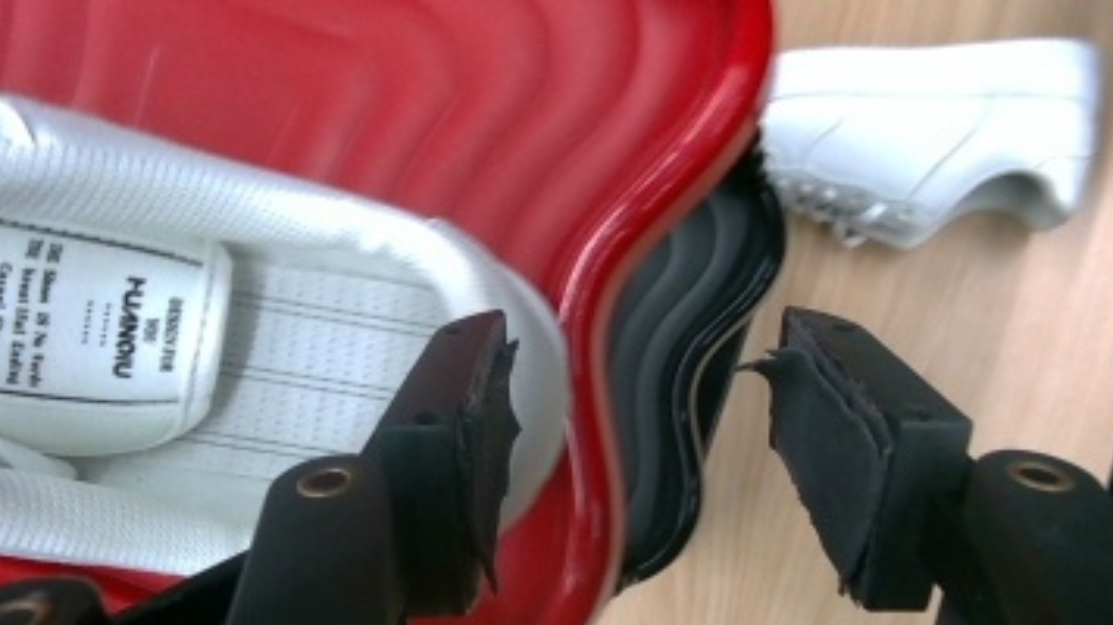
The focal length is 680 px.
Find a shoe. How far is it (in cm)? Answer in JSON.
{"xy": [917, 135], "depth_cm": 40.8}
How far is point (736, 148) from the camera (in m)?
0.216
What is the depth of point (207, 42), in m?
0.194
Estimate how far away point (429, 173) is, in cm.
21.0
